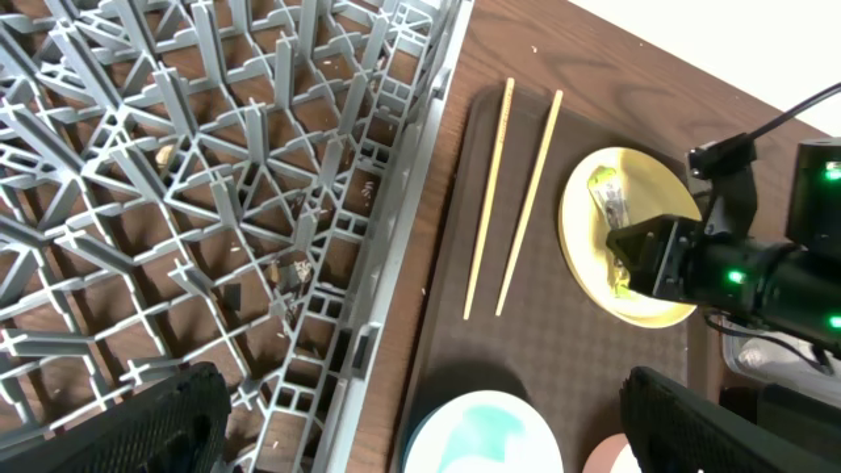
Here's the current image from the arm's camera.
Could you work out how far sideways the hand needs to shift to line up with the yellow plate at [655, 192]? (in inches) Use signs: + is right.
=> +9.8
What advance is still needed to bring the fingertips level with the yellow plate at [655, 192]? (in inches)
=> 14.3
